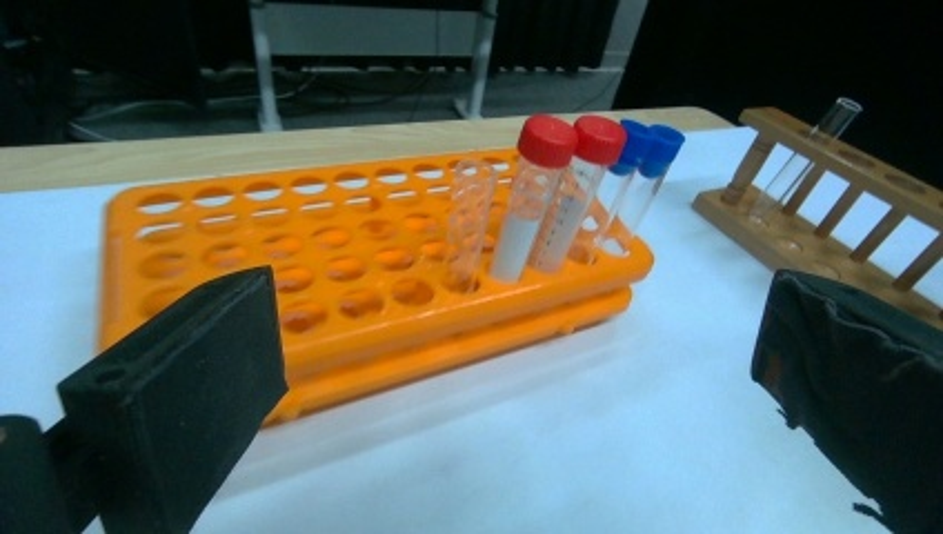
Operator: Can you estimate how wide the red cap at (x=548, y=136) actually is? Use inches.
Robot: 0.8 inches, roughly.
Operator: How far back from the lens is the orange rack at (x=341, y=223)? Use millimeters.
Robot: 231 millimeters from the camera.
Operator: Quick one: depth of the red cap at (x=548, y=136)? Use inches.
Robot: It's about 6.7 inches away.
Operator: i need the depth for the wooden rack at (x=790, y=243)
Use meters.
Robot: About 0.350 meters.
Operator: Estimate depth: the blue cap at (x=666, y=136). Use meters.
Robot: Roughly 0.208 meters.
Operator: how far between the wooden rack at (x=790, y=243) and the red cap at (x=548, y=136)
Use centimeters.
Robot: Somewhere around 27.5 centimeters.
